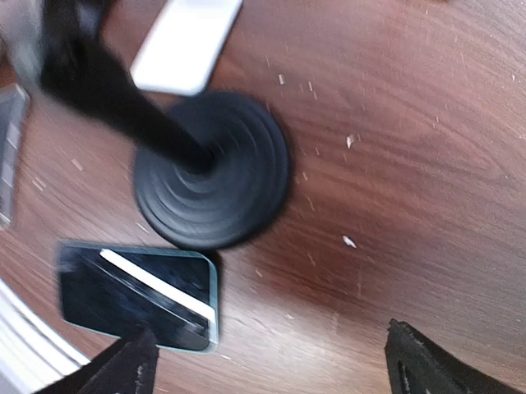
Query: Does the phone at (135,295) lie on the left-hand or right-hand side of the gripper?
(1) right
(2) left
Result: 2
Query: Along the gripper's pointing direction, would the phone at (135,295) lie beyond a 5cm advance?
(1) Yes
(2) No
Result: 1
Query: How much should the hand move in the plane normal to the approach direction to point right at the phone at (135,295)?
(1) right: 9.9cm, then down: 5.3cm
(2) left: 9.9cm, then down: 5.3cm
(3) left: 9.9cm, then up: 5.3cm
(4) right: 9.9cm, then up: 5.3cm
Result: 2
